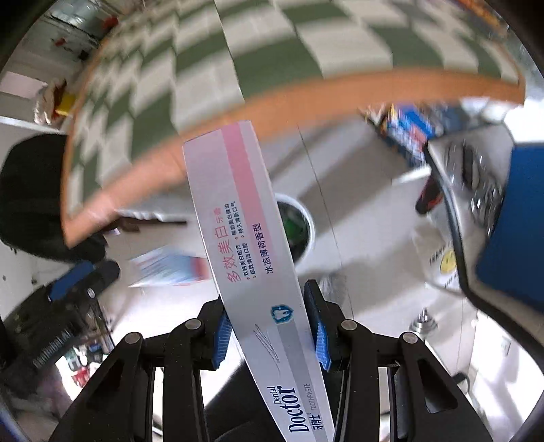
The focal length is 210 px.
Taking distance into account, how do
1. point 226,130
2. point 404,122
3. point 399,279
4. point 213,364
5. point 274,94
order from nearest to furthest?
point 213,364 → point 226,130 → point 274,94 → point 404,122 → point 399,279

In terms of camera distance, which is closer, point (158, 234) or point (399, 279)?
point (399, 279)

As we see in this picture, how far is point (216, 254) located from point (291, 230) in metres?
0.626

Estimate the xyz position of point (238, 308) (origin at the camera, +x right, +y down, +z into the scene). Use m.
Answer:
(-0.014, 0.034, 0.088)

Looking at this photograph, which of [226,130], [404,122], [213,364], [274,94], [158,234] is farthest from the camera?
[158,234]

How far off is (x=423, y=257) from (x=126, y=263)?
1648mm

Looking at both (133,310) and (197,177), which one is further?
(133,310)

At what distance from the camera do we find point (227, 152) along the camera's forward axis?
8.4cm

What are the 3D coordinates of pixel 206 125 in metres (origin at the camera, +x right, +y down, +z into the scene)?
(-0.057, -0.094, 0.165)

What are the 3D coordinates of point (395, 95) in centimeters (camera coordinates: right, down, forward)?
(11.7, -12.5, 13.8)

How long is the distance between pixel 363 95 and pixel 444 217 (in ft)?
2.868

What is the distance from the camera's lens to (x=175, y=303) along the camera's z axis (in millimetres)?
1040

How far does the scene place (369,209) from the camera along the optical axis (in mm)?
793

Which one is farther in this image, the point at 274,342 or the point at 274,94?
the point at 274,94

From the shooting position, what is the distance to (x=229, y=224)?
86mm

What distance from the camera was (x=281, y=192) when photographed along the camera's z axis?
0.885 m

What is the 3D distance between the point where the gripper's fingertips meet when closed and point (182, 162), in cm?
14.4

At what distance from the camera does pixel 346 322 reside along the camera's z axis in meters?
0.076

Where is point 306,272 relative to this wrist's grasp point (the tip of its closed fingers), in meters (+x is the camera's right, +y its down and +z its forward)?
(0.150, 0.138, 0.733)

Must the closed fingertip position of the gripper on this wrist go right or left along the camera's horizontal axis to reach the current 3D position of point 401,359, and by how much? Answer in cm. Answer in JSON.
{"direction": "right", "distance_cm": 4.7}

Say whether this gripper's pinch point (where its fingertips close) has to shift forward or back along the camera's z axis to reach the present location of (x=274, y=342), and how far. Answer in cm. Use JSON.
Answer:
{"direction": "back", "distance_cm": 4.2}

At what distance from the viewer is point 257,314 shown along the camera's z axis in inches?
3.44

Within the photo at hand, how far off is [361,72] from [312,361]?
0.216 meters

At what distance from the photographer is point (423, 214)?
72.4 cm

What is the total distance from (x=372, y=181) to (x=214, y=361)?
0.889 metres

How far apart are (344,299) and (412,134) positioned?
70.9 cm

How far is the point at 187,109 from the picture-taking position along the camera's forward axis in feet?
0.542
